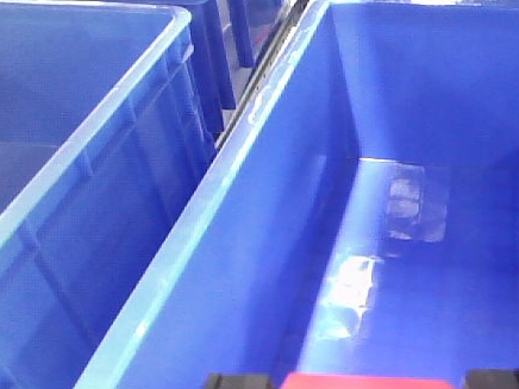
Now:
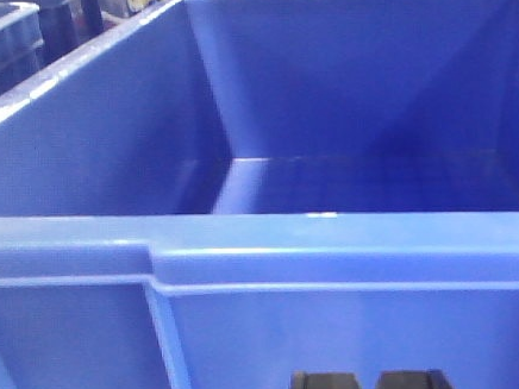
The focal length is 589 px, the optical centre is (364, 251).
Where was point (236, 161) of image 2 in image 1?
[363, 161]
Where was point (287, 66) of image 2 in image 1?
[427, 76]
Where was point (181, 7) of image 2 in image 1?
[328, 16]
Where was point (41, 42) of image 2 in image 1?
[190, 49]
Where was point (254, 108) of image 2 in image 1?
[387, 114]
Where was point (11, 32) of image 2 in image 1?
[168, 53]
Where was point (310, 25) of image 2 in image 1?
[458, 39]
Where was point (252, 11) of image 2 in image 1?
[399, 21]
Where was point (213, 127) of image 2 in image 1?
[345, 129]
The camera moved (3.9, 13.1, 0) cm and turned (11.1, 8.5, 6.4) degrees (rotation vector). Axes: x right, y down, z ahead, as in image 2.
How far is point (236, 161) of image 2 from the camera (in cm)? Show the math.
Same point in image 1: (363, 161)
Lens distortion: small
With the camera's turn undone = (363, 161) rotated by (-11.1, -8.5, -6.4) degrees = (272, 281)
Shift in y = 281 - 161 = 120 px
Pixels from centre = 281 - 251 = 30 px
Depth = (focal length × move down - pixels from centre × move ahead) / shift = (589 × 13.1 - 30 × 0) / 120 = (7715.9 - 0) / 120 = 7715.9 / 120 = 64.3 cm
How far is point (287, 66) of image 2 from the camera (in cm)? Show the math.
Same point in image 1: (427, 76)
Lens distortion: small
With the camera's turn undone = (427, 76) rotated by (-11.1, -8.5, -6.4) degrees = (326, 194)
Shift in y = 194 - 66 = 128 px
Pixels from centre = 194 - 251 = -57 px
Depth = (focal length × move down - pixels from centre × move ahead) / shift = (589 × 13.1 - (-57) × 0) / 128 = (7715.9 - 0) / 128 = 7715.9 / 128 = 60.3 cm
